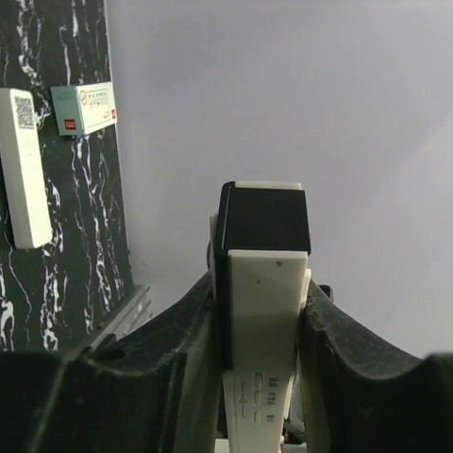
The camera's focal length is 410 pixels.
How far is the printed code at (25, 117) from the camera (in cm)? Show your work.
Actual span ≈ 2.9 cm
Edge pixels: (22, 97), (27, 129)
Span in pixels = √((27 − 22)² + (129 − 97)²) = 32 px
Distance = focal length × actual span ÷ span in pixels = 410 × 2.9 ÷ 32 = 37.2 cm
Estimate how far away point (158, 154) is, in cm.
74.8
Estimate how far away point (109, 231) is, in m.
0.636
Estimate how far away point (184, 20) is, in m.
0.697
